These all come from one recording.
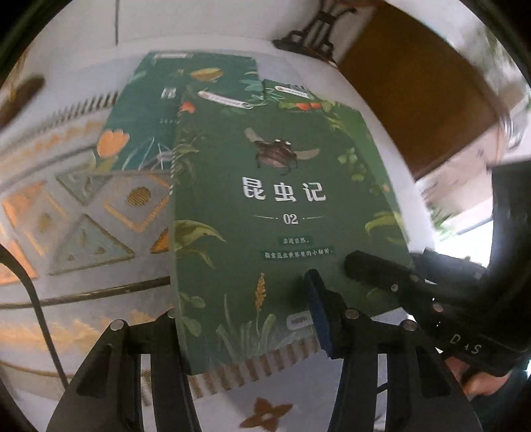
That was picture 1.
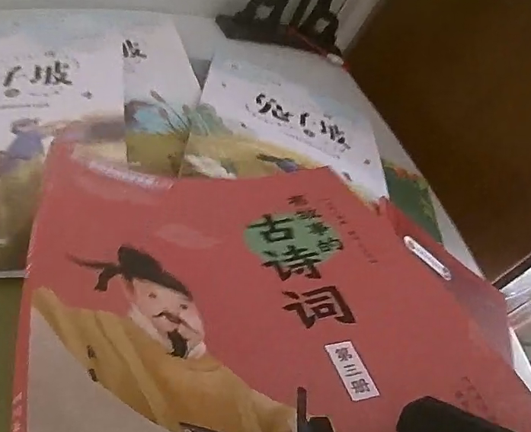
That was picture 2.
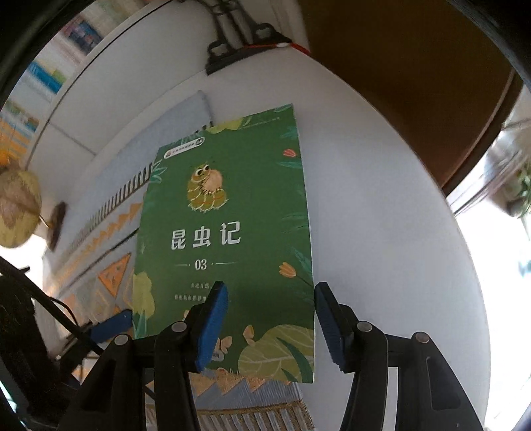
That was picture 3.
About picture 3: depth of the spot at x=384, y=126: 15.9 centimeters
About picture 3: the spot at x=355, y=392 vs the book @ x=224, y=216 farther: the book @ x=224, y=216
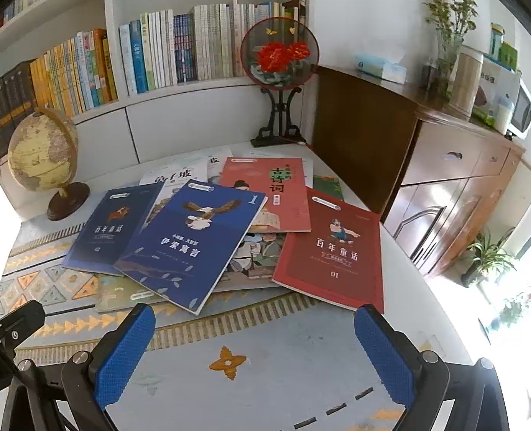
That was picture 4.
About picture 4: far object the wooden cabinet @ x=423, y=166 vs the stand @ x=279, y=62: the stand
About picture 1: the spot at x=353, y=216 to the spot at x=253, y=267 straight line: 9.3 centimeters
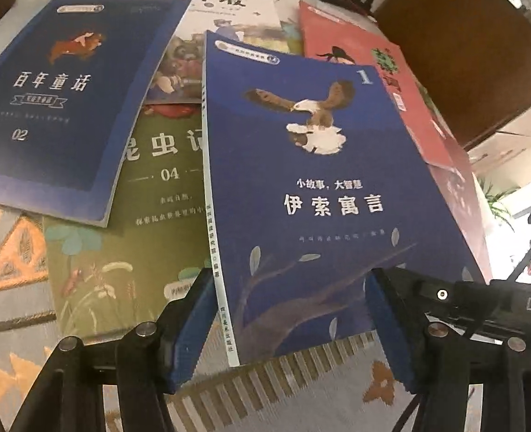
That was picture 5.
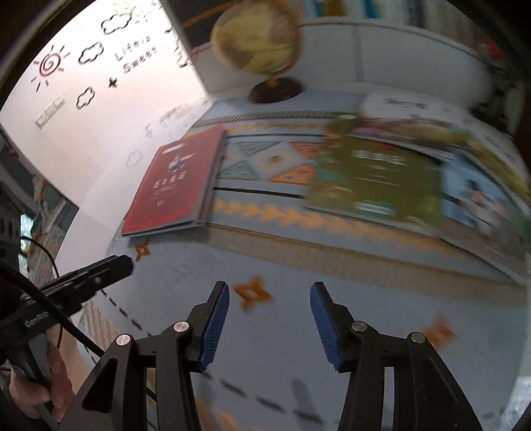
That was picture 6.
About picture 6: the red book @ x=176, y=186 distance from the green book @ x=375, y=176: 28.1 centimeters
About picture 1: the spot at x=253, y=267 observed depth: 11.1 centimeters
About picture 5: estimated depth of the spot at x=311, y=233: 15.0 centimeters
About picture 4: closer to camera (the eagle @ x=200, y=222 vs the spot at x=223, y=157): the eagle @ x=200, y=222
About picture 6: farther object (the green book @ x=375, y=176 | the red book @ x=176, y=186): the red book
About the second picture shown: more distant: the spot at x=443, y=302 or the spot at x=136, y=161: the spot at x=136, y=161
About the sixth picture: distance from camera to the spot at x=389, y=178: 21.0 centimeters
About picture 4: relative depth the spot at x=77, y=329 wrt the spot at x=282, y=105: -35.0 centimeters
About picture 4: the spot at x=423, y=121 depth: 32.0 centimeters
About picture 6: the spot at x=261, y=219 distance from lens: 24.0 centimeters
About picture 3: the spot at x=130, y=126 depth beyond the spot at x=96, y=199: 4.2 centimeters
